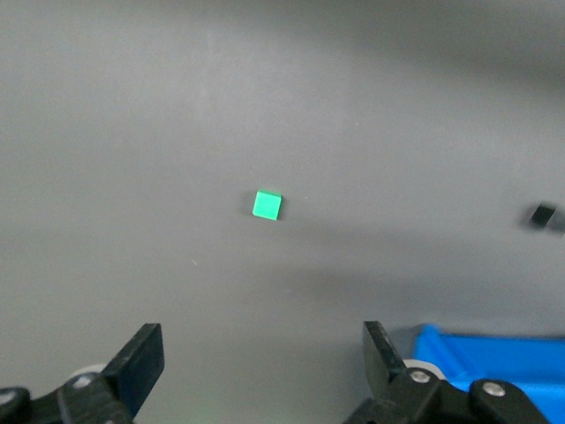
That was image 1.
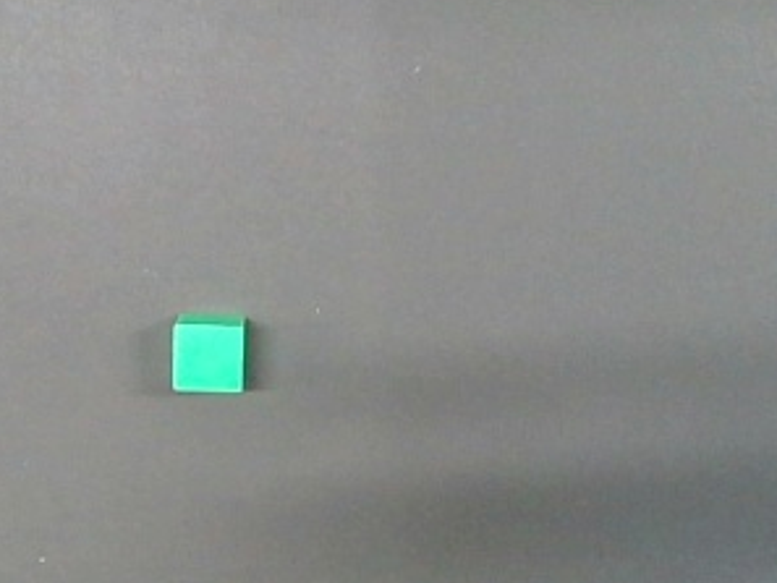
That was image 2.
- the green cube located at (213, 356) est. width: 1.7 inches
